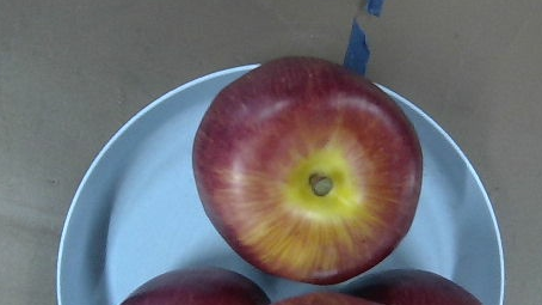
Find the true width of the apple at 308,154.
About 7.0 centimeters
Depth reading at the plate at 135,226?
About 23.5 centimeters
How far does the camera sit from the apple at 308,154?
About 16.7 centimeters
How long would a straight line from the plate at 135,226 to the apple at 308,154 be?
About 10.1 centimeters
